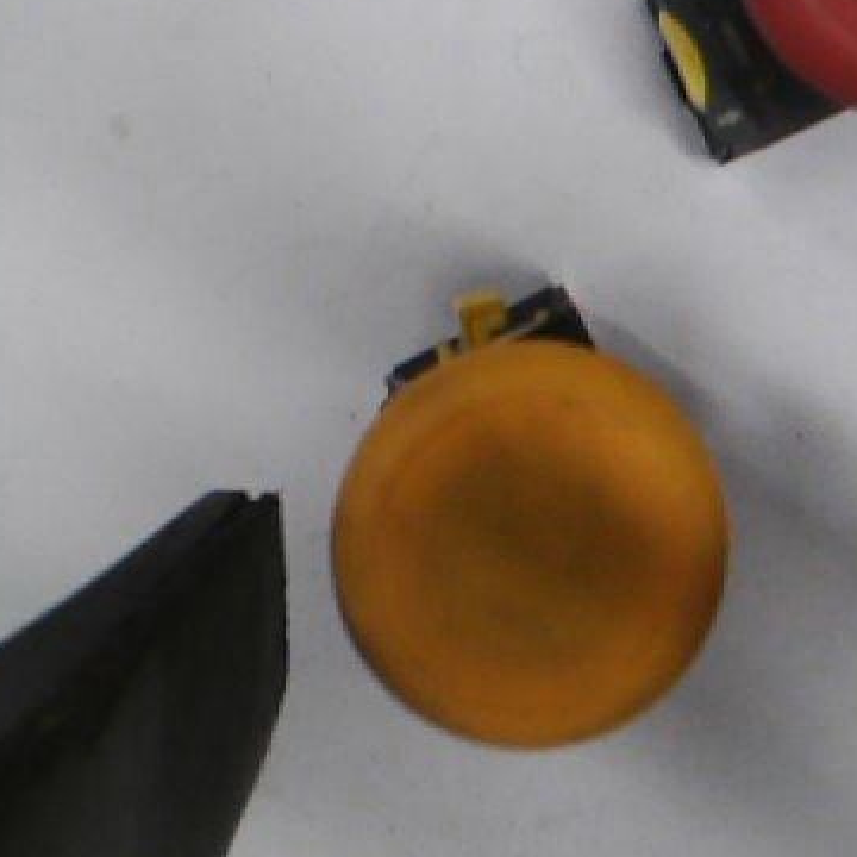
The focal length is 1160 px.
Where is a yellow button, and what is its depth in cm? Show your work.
Pixel: (532, 524)
Edges: (441, 724), (621, 364)
Size in the image = sqrt((621 - 441)**2 + (724 - 364)**2) = 402 px
Real size ~ 3.9 cm
Depth = focal length * real size / size in the image = 1160 * 3.9 / 402 = 11.3 cm
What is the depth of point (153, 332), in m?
0.183
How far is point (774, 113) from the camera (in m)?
0.150
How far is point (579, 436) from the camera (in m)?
0.111
